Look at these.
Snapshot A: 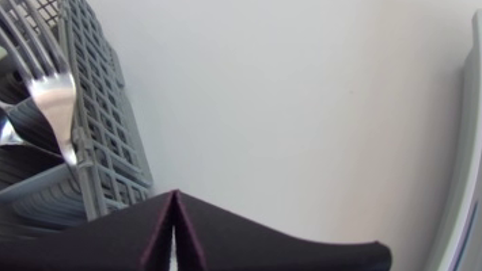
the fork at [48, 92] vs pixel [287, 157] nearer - The fork at [48, 92].
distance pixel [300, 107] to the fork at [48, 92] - 18.7cm.
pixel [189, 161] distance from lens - 24.2cm.
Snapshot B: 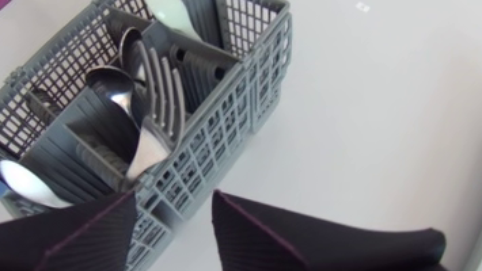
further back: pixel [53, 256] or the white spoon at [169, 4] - The white spoon at [169, 4].
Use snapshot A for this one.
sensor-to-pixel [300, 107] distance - 25.0cm.
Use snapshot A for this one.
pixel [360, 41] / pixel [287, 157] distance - 13.3cm.
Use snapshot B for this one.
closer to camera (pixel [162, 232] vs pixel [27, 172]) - Pixel [27, 172].
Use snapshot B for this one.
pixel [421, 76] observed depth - 31.1cm.
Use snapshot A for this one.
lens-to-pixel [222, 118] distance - 25.2cm.
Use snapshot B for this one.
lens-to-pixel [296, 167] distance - 27.2cm.
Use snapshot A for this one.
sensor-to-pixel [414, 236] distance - 20.5cm.
